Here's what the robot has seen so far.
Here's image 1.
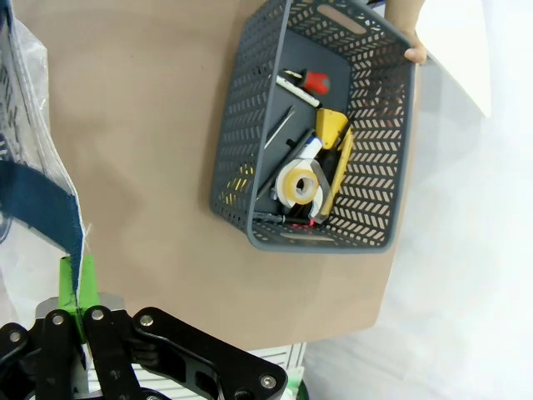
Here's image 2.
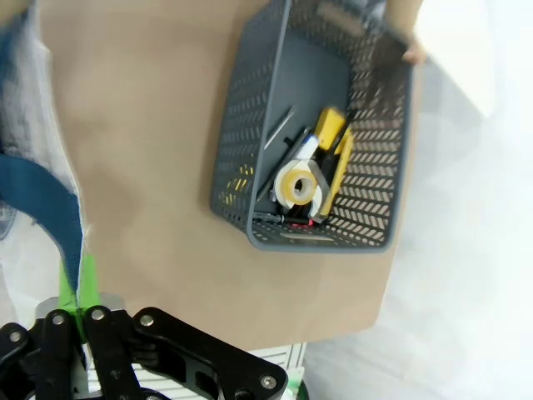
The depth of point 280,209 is 15 inches.
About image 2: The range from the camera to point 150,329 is 4 inches.
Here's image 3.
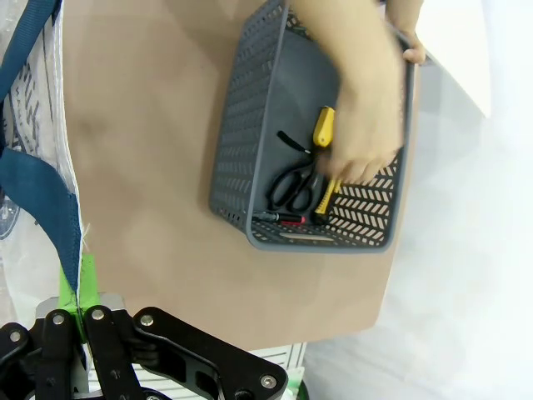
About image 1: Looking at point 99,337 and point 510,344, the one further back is point 510,344.
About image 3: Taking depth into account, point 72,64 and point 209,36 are 8 inches apart.
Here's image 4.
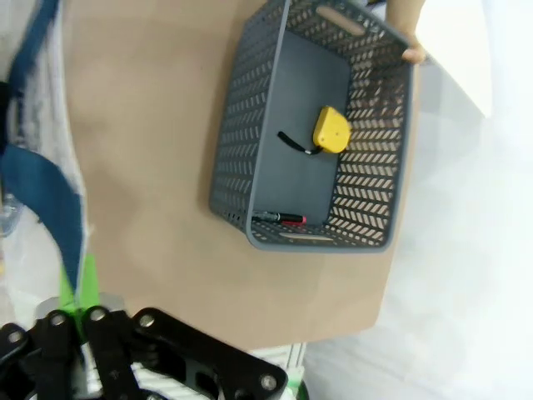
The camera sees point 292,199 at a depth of 16 inches.
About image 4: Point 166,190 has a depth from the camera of 15 inches.
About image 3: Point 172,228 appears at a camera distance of 15 inches.
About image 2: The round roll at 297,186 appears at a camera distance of 15 inches.
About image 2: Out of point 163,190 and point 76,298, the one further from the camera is point 163,190.
